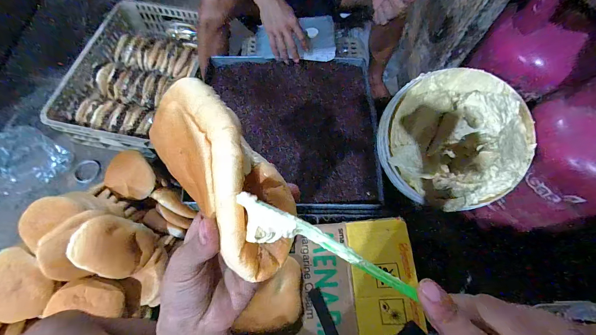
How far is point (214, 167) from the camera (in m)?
0.15
